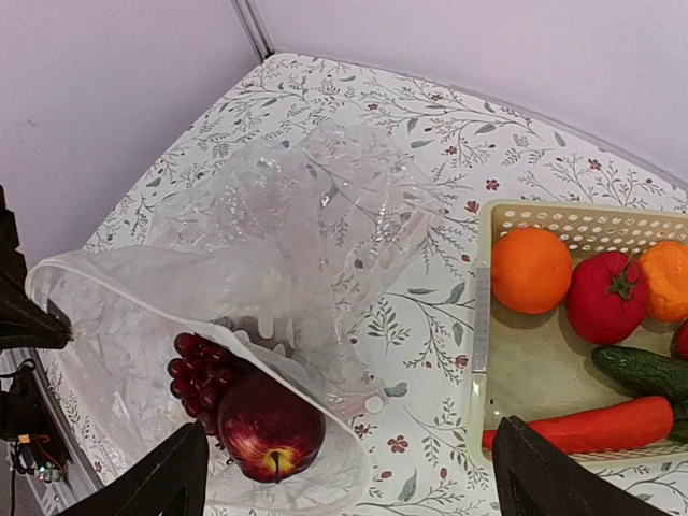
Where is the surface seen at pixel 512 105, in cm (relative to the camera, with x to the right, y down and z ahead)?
(23.5, -21.2, 45.1)

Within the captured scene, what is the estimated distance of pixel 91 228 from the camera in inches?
21.44

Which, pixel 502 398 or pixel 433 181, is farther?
pixel 433 181

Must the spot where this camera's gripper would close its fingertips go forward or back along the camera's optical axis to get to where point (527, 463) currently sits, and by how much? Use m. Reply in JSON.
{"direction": "back", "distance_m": 0.022}

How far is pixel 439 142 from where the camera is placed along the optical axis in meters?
0.439

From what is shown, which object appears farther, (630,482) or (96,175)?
(96,175)

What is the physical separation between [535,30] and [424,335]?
382mm

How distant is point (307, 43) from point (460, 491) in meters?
0.714

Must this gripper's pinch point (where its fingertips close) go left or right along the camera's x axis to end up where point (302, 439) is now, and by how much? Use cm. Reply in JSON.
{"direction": "left", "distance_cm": 2.8}

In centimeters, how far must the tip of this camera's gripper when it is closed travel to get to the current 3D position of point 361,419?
23.4

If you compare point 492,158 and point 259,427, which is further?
point 492,158

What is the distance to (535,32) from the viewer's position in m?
0.349

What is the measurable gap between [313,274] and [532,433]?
32.2 centimetres

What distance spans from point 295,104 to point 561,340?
1.609 feet

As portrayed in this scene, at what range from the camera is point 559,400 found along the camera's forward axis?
0.879ft

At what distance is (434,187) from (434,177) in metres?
0.014

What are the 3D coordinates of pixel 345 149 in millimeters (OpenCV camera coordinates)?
(0, -139, 466)

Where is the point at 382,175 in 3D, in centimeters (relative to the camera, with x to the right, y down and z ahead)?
(4.4, -9.6, 43.2)

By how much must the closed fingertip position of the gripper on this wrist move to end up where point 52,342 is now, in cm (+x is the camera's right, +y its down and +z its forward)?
(-14.0, -1.2, 3.8)

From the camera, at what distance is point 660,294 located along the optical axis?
0.783 ft

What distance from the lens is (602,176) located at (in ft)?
1.192

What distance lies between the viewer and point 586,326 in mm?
253

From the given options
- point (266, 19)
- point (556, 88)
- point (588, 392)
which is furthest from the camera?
point (266, 19)

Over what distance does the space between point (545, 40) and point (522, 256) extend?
0.294 m

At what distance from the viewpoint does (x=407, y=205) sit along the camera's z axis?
1.322 ft

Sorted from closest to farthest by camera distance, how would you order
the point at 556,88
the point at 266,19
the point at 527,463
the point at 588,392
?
the point at 527,463, the point at 588,392, the point at 556,88, the point at 266,19

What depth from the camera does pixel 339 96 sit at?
529mm
